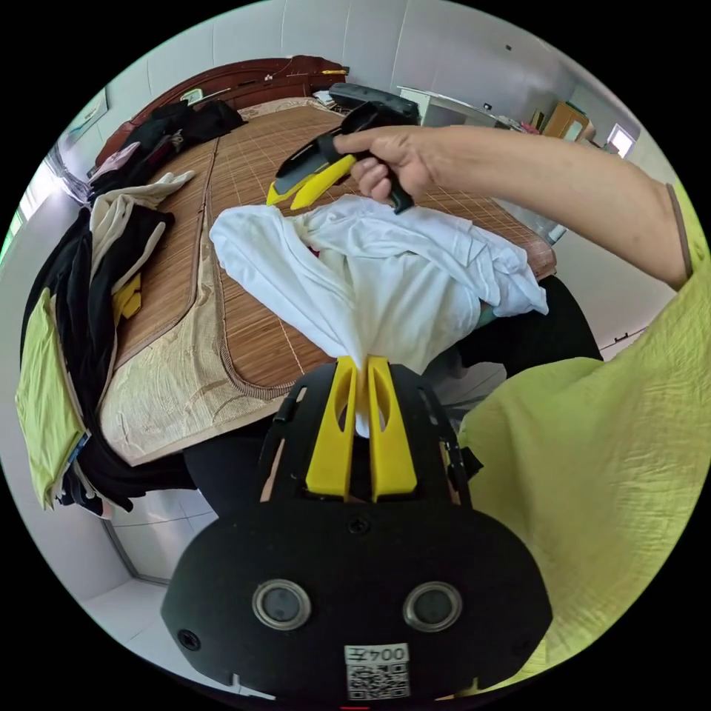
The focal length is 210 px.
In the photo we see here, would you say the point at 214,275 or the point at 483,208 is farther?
the point at 483,208

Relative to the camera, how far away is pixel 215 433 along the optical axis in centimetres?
19.9

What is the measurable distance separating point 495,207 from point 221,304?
0.70m

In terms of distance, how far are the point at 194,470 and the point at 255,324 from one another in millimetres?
205

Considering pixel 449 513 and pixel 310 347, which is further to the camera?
pixel 310 347

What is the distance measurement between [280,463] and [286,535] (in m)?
0.03

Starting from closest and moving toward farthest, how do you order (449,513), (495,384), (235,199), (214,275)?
(449,513), (214,275), (235,199), (495,384)

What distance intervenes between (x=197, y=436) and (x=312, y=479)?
22.9 cm

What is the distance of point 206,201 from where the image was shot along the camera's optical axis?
13.86 inches

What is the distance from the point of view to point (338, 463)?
0.07m

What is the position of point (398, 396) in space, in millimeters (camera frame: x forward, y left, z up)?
(93, -19, -15)

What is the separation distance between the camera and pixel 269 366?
0.731ft

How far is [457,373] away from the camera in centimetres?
84.4

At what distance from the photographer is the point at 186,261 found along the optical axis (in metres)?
0.29

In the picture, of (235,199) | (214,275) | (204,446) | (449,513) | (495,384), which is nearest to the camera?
(449,513)

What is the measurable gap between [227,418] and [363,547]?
0.22m

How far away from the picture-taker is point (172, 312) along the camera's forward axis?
0.839 ft

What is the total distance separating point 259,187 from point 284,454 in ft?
1.95

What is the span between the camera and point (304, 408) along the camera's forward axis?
0.09m

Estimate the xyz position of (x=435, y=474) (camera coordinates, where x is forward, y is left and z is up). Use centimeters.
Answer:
(6.3, -2.7, -3.8)

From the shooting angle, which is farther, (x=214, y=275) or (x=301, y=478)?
(x=214, y=275)

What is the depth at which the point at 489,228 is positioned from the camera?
14.43 inches

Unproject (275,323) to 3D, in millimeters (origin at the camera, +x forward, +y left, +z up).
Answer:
(237, 98, 48)
